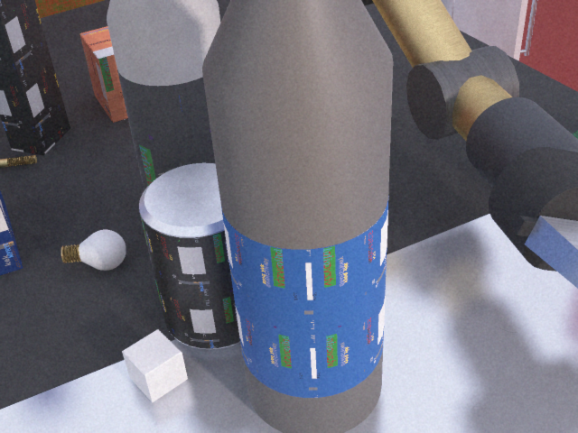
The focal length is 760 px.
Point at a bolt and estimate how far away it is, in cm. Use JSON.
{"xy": [18, 161], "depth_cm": 70.6}
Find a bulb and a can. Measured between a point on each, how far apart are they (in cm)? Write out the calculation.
Bulb: pixel (97, 251), depth: about 57.5 cm
Can: pixel (191, 256), depth: about 46.7 cm
Gap in the image plane: about 8.4 cm
Depth gap = 57.5 - 46.7 = 10.8 cm
Distance = sqrt(gap in the image plane^2 + depth gap^2) = sqrt(8.4^2 + 10.8^2) = 13.7 cm
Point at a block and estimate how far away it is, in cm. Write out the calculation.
Position in the image: (154, 365)
Edge pixels: (139, 341), (171, 389)
Apparent span = sqrt((171 - 139)^2 + (389 - 341)^2) = 58 px
True span: about 3.8 cm
Depth = focal length * true span / apparent span = 760 * 3.8 / 58 = 49.8 cm
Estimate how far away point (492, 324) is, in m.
0.530
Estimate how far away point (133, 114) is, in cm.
54.0
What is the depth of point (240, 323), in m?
0.439
